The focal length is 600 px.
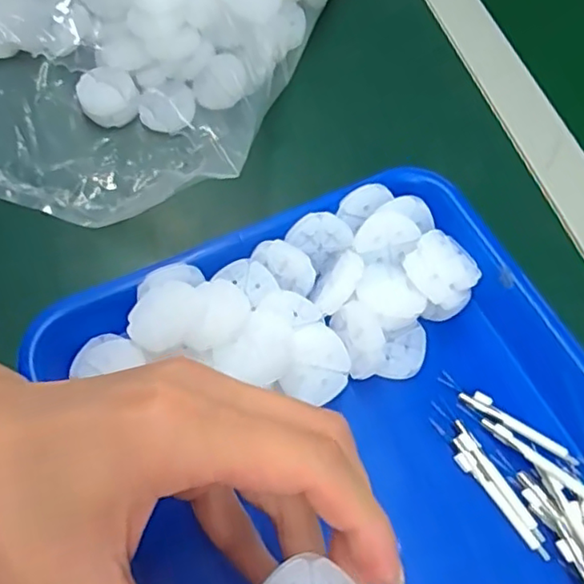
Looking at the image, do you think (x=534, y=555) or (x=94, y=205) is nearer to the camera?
(x=534, y=555)

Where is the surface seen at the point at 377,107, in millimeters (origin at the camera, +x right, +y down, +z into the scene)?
(59, -127, 405)

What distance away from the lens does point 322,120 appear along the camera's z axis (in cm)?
38.2

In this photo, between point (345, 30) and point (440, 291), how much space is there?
222 millimetres

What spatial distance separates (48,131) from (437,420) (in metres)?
0.290

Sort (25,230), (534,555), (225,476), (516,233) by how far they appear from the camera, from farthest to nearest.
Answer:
(516,233)
(25,230)
(534,555)
(225,476)

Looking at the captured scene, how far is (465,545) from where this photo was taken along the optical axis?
0.283 metres

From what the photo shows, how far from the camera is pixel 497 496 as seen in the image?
290mm

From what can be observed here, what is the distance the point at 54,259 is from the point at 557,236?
301 mm

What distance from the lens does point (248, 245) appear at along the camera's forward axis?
312 millimetres

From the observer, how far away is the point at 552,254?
0.375m

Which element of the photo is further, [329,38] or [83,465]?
[329,38]

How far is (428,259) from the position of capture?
1.008 ft

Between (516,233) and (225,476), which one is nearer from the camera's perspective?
(225,476)

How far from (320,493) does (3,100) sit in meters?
0.342

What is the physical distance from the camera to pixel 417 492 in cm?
29.2

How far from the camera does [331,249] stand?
0.319 metres

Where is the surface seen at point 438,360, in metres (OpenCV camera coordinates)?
(0.073, 0.033, 0.313)

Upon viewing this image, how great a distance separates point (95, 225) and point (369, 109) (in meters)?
0.199

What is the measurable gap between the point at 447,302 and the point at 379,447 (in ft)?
0.252

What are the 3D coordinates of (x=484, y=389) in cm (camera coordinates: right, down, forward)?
(9.5, 4.7, 31.1)

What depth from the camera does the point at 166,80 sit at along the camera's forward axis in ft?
1.220

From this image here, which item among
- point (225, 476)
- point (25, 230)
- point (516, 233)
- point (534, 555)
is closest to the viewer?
point (225, 476)
